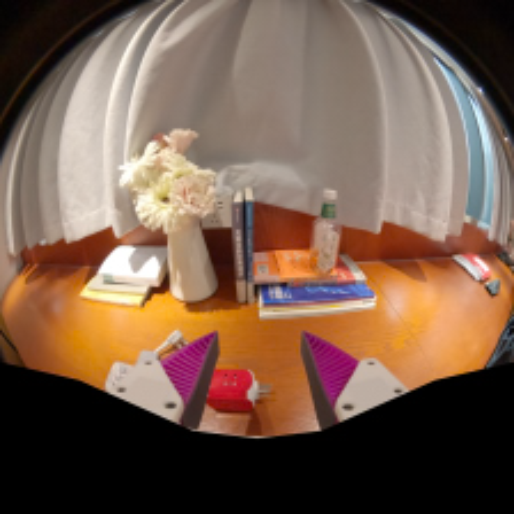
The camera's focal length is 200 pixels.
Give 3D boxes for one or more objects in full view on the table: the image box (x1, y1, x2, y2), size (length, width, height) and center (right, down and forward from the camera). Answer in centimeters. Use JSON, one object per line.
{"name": "red power adapter", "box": [207, 369, 271, 413], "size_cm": [8.0, 4.9, 6.6], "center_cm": [-2.5, 19.8, 23.7]}

